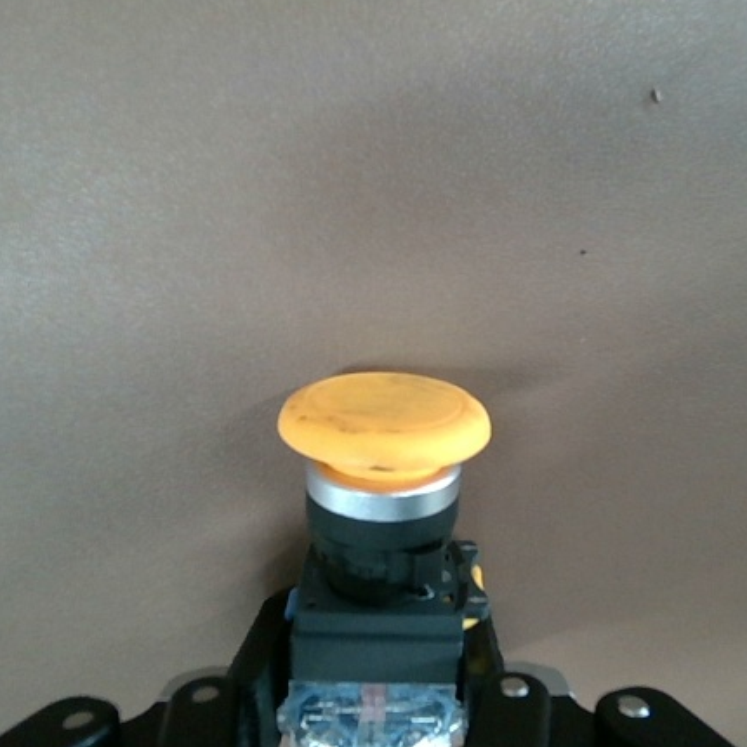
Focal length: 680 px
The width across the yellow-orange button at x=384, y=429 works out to thirty-eight millimetres.
